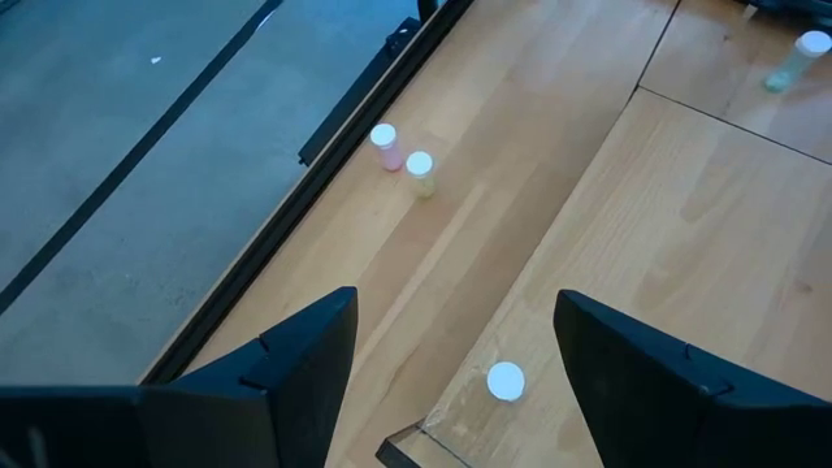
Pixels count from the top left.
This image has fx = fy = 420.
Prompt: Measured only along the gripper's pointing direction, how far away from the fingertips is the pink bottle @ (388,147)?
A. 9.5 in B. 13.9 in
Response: B

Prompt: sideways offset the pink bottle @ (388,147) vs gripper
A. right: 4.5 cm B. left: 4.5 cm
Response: B

